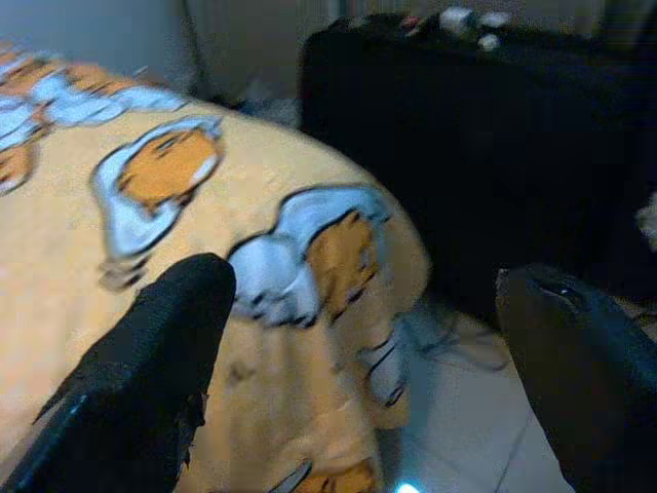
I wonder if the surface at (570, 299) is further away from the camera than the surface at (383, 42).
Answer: Nope.
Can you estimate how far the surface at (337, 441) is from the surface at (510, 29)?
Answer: Roughly 0.853 metres.
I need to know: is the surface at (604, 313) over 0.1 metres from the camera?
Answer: Nope.
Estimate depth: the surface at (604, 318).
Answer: Roughly 0.072 metres.
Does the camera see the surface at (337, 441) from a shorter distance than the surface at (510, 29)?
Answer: Yep.
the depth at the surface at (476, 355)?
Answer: Roughly 0.963 metres.
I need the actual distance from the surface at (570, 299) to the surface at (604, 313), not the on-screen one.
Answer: Roughly 0.006 metres.
